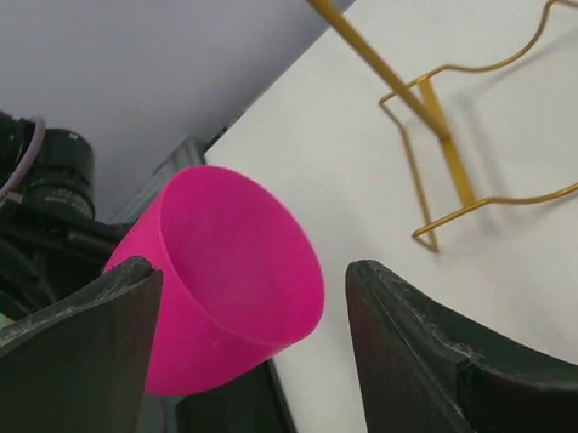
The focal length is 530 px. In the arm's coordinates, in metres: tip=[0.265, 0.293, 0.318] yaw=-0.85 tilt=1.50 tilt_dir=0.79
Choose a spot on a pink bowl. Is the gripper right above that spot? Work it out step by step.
Pink bowl: pixel (217, 234)
Going straight down, the gripper lands at: (569, 428)
Gap right in the picture ≈ -0.064 m
Gap up in the picture ≈ 0.054 m
Picture right, in the arm's axes = (cos(yaw), sin(yaw)) = (cos(-0.85), sin(-0.85)) = (0.660, -0.751)
Picture up, in the arm's axes = (-sin(yaw), cos(yaw)) = (0.751, 0.660)
Move = gap right * picture right + gap up * picture up = -0.064 * (0.660, -0.751) + 0.054 * (0.751, 0.660) = (-0.002, 0.084) m
Goal = tip + move = (0.265, 0.293) + (-0.002, 0.084) = (0.263, 0.377) m
Length of the move = sqrt((-0.002)^2 + 0.084^2) = 0.084 m
Lined up (within 0.02 m)? 0.084 >= 0.02, so no
